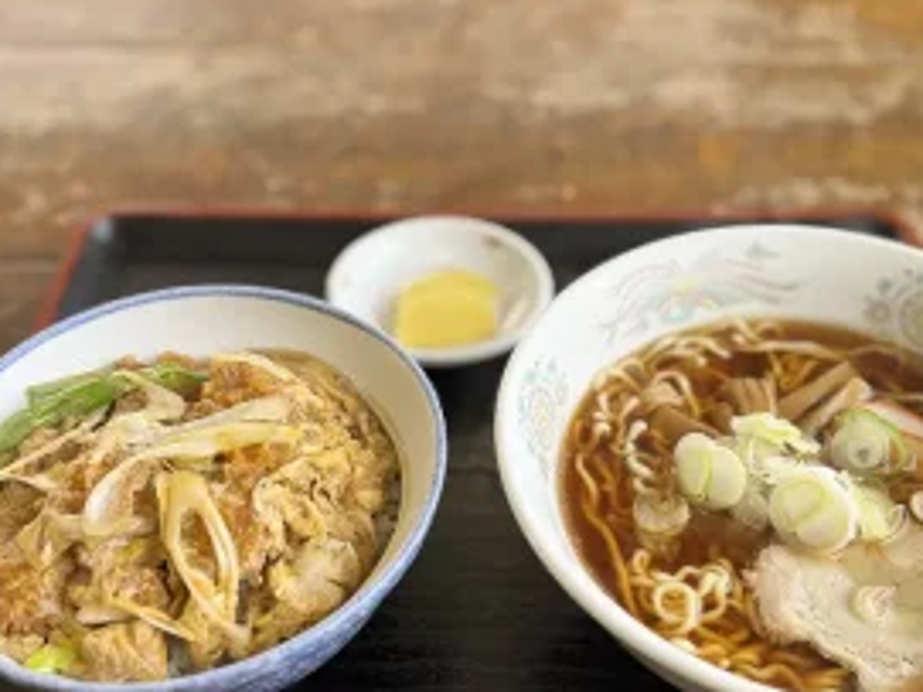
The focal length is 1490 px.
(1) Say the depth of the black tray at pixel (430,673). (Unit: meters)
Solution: Approximately 0.468 meters.
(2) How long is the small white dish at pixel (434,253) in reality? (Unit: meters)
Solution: 0.094 meters or so.
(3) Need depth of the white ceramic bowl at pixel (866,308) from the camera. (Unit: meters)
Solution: Approximately 0.536 meters.
